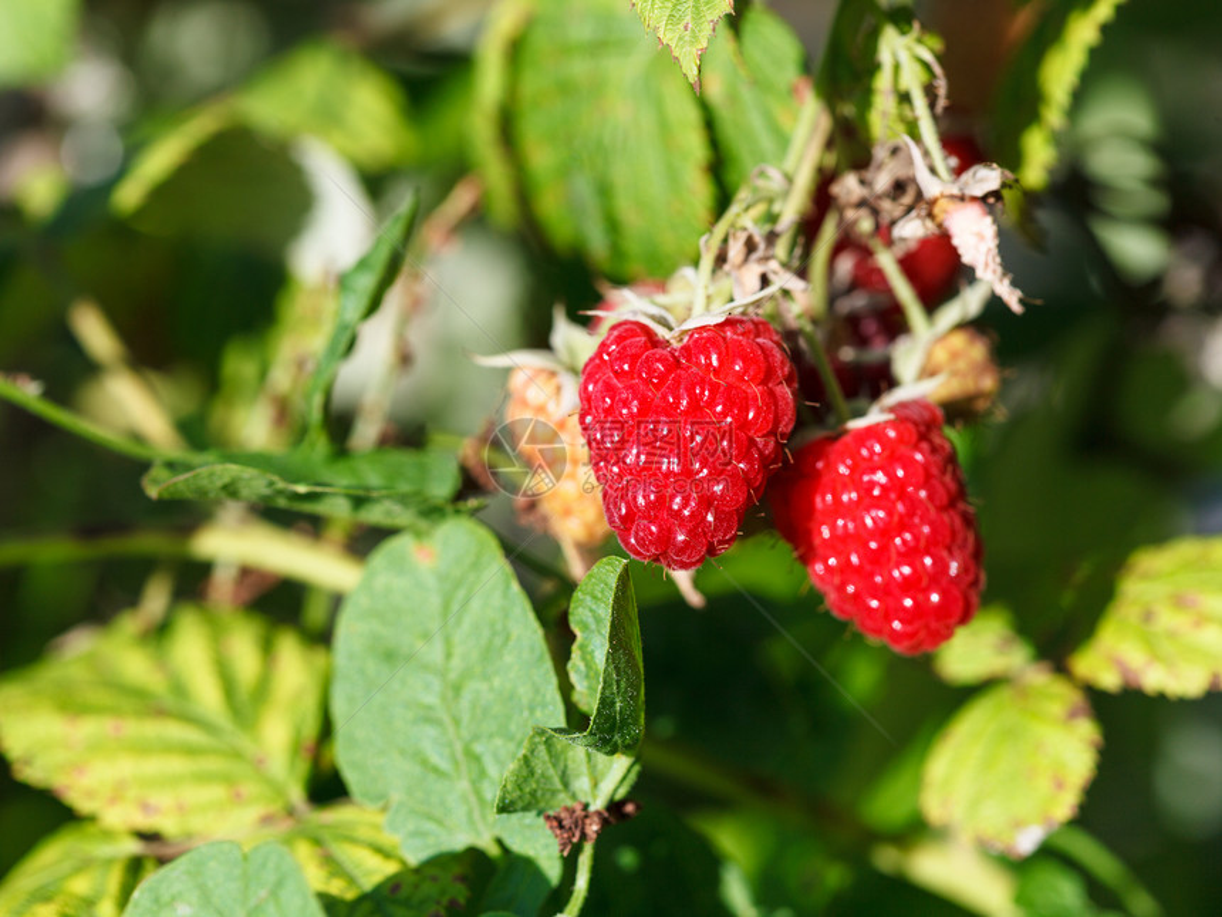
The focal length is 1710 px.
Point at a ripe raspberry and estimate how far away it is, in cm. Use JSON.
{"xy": [885, 526], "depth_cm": 15.2}
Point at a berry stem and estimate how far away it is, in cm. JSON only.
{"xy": [803, 177], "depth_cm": 15.4}
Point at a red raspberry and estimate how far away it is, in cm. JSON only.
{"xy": [687, 432], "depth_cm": 14.2}
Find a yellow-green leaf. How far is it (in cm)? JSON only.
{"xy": [1012, 764], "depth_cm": 17.6}
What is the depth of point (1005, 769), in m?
0.18
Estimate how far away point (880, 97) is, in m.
0.16
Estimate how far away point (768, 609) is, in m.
0.20
